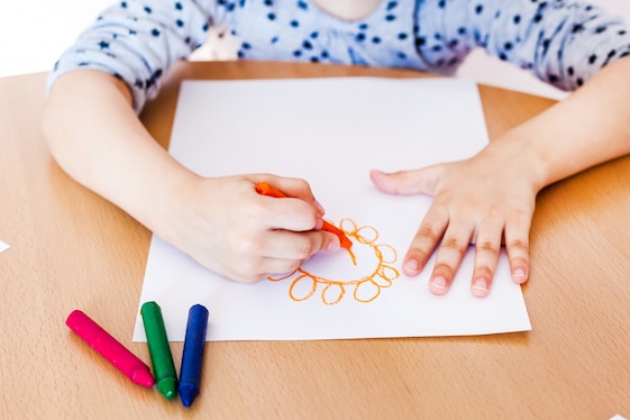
### What's the minimum gripper opening that fits around the white sheet of paper at (346, 189)? A rough figure will do. Say it as you would aloud.
Two hundred twenty-two millimetres.

### For a two-finger grasp, how wide is the blue crayon at (193, 354)? A rough figure will do. Say it as you would aloud.
Ten millimetres.

### will need to grip the green crayon at (160, 349), how wide is it
A rough figure will do. Say it as you would aloud.
Ten millimetres.

### Planning a pinch grasp on the pink crayon at (110, 348): how wide is it? A rough figure will do. Say it as you would aloud.
Ten millimetres.

### Tell me how far into the scene the green crayon at (160, 349) sits, measured from the camera. A rough figure will do. Say it as you would aloud.
Five hundred forty-six millimetres.

### Find the distance between the orange crayon at (325, 224) and the blue crayon at (193, 354). A rough figure will do. Say it as you would aloud.
One hundred twenty-one millimetres.

